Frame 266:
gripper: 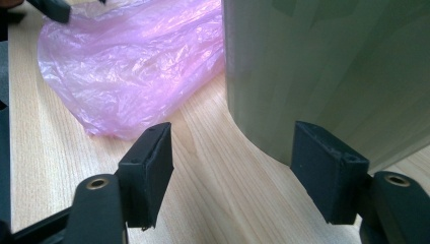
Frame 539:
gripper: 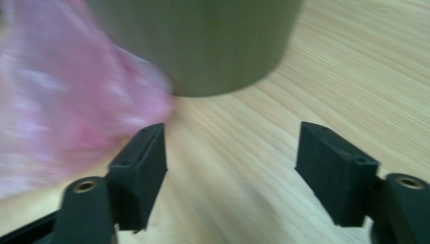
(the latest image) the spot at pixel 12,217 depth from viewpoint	12.5 cm
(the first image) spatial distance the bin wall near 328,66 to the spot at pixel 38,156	20.1 cm
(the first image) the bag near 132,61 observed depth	22.8 cm
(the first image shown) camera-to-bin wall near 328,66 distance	9.1 cm
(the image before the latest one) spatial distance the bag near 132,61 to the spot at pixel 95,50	4.9 cm
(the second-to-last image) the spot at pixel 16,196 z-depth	14.6 cm
